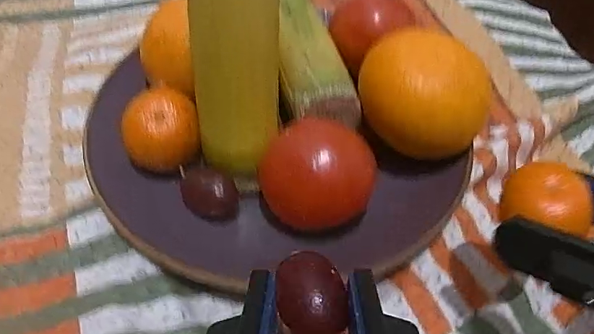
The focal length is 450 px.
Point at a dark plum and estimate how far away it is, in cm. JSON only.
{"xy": [209, 194], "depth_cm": 18.1}
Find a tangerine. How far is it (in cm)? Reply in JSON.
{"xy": [547, 199], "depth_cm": 12.8}
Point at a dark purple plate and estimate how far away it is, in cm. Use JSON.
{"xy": [170, 212], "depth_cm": 18.0}
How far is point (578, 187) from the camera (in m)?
0.13
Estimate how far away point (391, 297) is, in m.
0.17
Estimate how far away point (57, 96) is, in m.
0.22
